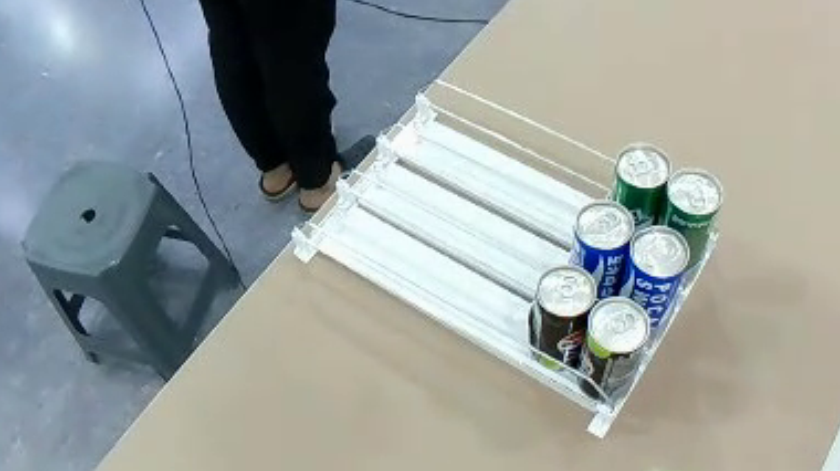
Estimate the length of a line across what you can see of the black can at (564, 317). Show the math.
Actual size ~ 4.9 cm
Endpoints: (531, 309), (586, 323)
Size in the image = sqrt((586 - 531)**2 + (323 - 309)**2) = 57 px
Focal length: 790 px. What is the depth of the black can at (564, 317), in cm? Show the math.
Distance from the camera = focal length * actual size / size in the image = 790 * 4.9 / 57 = 67.9 cm
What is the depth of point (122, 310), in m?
1.53
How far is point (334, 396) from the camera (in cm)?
76.5
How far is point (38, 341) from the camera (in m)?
1.85
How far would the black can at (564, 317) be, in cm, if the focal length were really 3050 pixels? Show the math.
Distance from the camera = focal length * actual size / size in the image = 3050 * 4.9 / 57 = 262.2 cm
